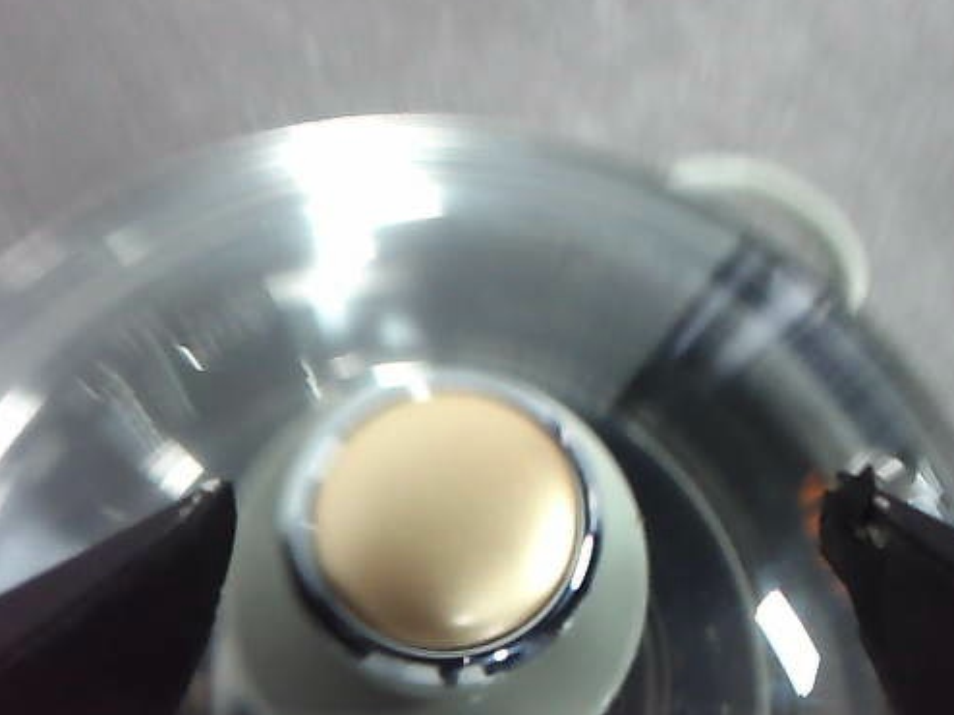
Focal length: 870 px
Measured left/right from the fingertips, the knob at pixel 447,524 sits 1.3 cm to the left.
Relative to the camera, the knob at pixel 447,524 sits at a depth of 13.5 cm.
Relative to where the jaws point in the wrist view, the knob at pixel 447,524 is 0.4 cm down.
